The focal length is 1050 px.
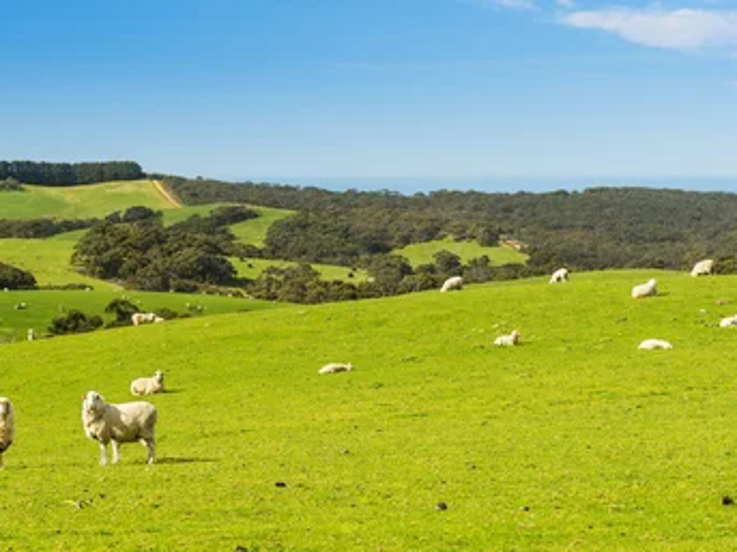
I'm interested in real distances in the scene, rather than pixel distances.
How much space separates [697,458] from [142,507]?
37.7 ft

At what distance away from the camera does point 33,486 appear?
21.3 m

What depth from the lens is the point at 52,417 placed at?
37.8 m

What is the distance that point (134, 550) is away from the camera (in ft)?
49.4

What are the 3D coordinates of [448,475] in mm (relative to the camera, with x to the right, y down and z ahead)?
(1613, 4069, 21425)

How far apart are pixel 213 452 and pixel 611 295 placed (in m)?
33.3

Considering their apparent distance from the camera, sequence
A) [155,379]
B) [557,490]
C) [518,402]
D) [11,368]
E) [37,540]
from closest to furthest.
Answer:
[37,540] → [557,490] → [518,402] → [155,379] → [11,368]

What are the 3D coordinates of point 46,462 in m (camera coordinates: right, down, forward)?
(-8.11, 4.71, 26.09)

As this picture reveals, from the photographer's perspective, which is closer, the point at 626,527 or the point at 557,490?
the point at 626,527

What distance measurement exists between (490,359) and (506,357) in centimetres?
66

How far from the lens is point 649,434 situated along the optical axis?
25.9 meters

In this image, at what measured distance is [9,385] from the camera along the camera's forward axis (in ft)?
153

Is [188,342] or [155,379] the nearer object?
[155,379]

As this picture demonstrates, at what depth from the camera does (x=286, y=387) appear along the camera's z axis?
4081 centimetres

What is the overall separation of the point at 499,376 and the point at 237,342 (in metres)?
17.5

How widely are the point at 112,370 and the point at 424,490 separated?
31572mm

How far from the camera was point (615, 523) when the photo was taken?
1670 cm

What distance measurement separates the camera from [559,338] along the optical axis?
47.0 meters

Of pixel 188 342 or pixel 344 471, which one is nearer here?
pixel 344 471

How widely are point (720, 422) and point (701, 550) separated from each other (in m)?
13.3

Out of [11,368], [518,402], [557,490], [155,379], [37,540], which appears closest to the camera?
[37,540]

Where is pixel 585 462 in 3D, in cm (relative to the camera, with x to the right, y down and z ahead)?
(458, 396, 2239)

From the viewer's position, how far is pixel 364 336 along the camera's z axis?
51.2 m
